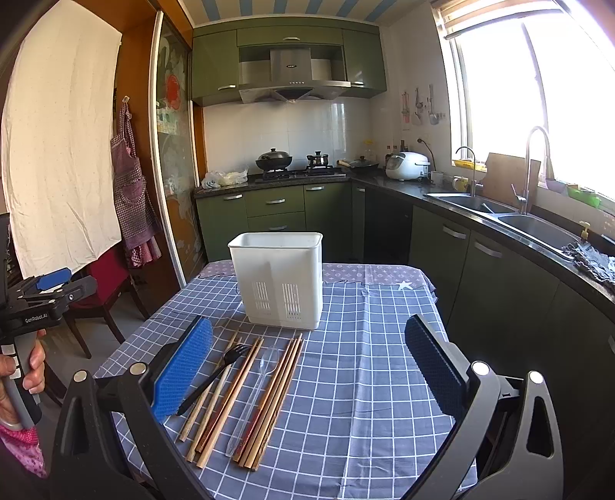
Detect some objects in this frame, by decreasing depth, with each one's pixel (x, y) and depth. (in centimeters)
1. stainless steel pot: [318, 159]; 200.4 cm
2. stainless steel pot: [273, 159]; 185.9 cm
3. range hood: [292, 79]; 165.7 cm
4. white rice cooker: [402, 166]; 149.7 cm
5. checkered apron: [138, 223]; 112.8 cm
6. red chair: [110, 271]; 107.3 cm
7. stainless steel sink: [481, 205]; 87.6 cm
8. white plastic container: [279, 275]; 36.1 cm
9. clear plastic spoon: [269, 358]; 34.3 cm
10. black plastic fork: [231, 355]; 33.3 cm
11. wooden chopstick: [189, 422]; 22.4 cm
12. wooden chopstick: [203, 426]; 22.3 cm
13. wooden chopstick: [248, 440]; 21.1 cm
14. wooden chopstick: [210, 442]; 20.1 cm

